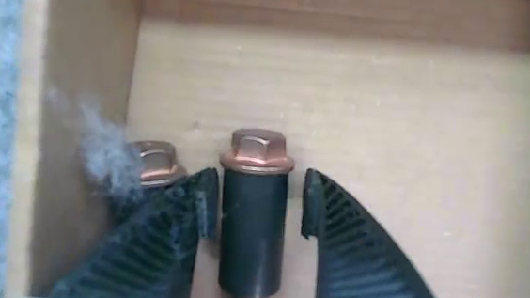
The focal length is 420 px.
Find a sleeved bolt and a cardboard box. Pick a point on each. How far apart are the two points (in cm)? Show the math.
Sleeved bolt: at (253, 240), depth ≈ 10.9 cm
Cardboard box: at (319, 0), depth ≈ 12.6 cm
Offset across the image ≈ 6.9 cm
Depth offset = 12.6 - 10.9 = 1.7 cm
Straight-line distance = √(offset across the image² + depth offset²) = √(6.9² + 1.7²) = 7.1 cm
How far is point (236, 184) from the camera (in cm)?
10.9
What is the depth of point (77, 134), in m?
0.090
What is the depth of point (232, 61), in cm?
12.6
